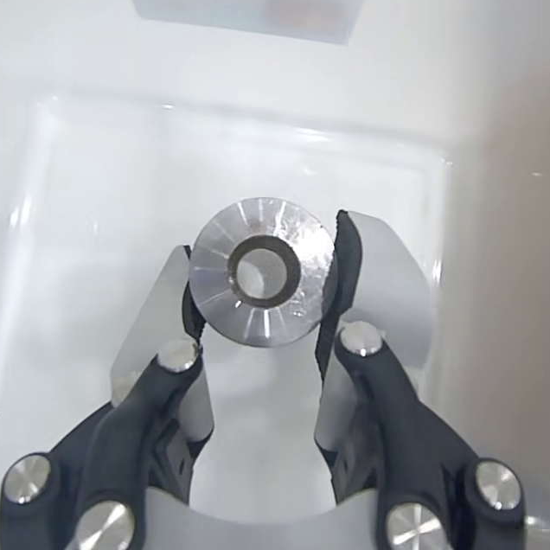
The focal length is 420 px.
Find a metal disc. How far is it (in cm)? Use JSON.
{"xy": [260, 261], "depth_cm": 10.9}
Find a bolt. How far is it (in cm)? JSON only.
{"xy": [414, 531], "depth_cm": 5.6}
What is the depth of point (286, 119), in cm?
16.7
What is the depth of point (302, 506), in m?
0.158
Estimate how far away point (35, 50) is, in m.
0.143
